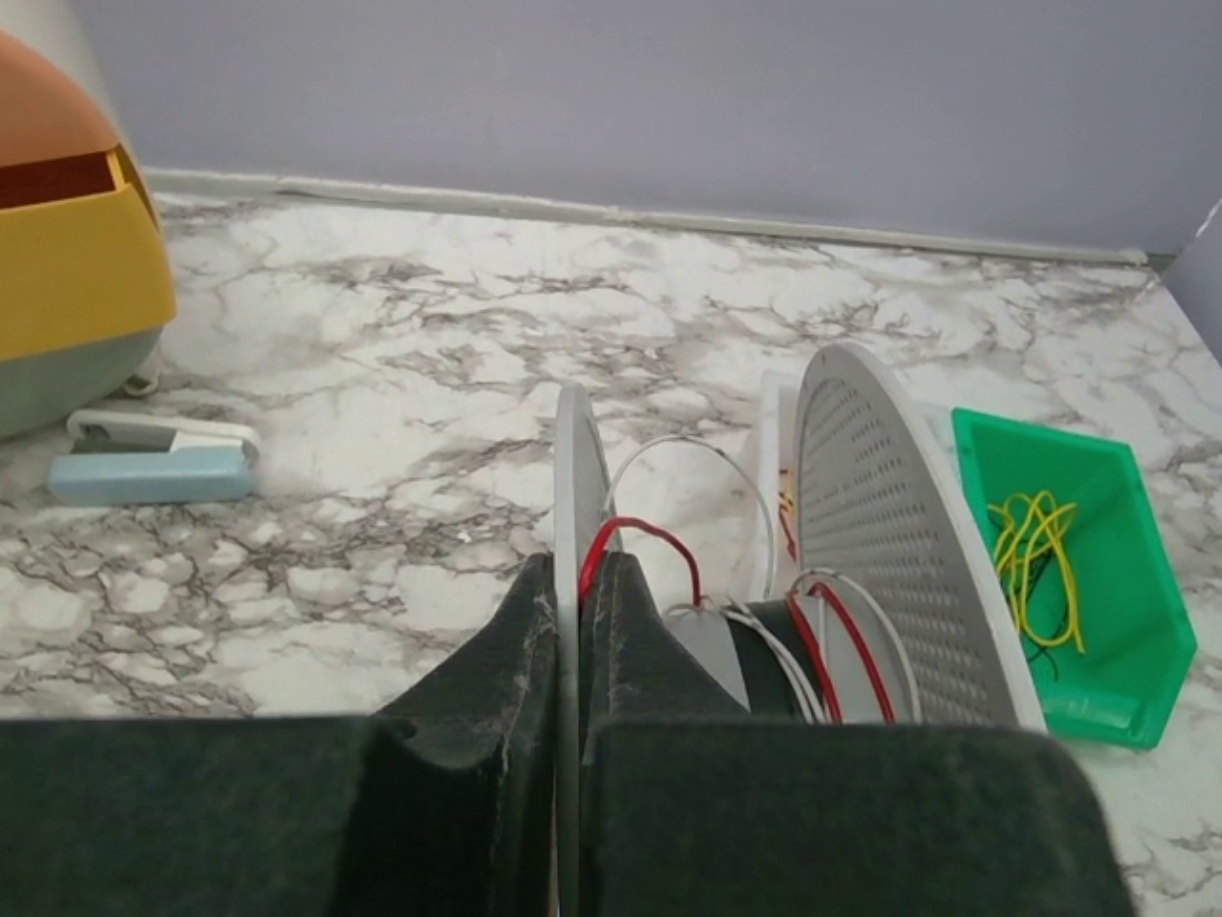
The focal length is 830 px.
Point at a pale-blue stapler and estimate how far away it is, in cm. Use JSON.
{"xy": [146, 459], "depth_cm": 45.6}
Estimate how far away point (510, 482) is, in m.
0.522
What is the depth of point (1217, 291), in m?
0.771
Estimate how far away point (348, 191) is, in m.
0.659
